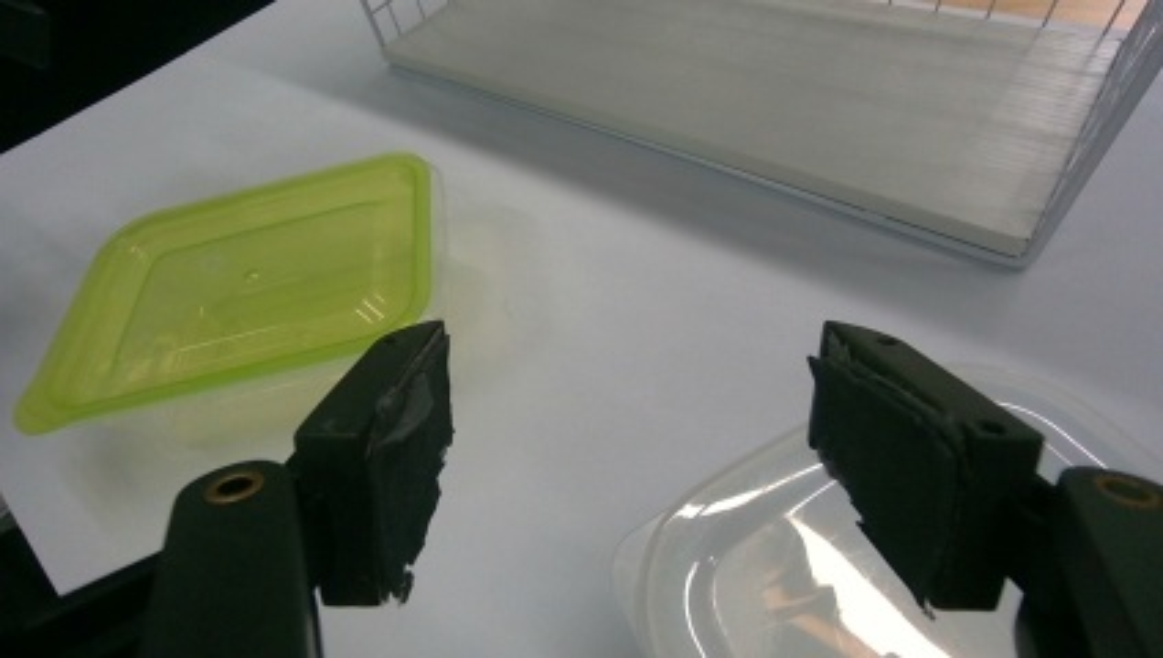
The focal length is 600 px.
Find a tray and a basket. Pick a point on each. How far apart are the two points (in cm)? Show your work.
Tray: at (234, 300), depth ≈ 28.4 cm
Basket: at (1071, 176), depth ≈ 20.4 cm
Gap across the image ≈ 33.7 cm
Depth gap = 28.4 - 20.4 = 8.0 cm
Straight-line distance = sqrt(gap across the image^2 + depth gap^2) = sqrt(33.7^2 + 8.0^2) = 34.6 cm
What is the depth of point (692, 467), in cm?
20.9
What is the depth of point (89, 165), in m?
0.404
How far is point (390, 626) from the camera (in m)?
0.193
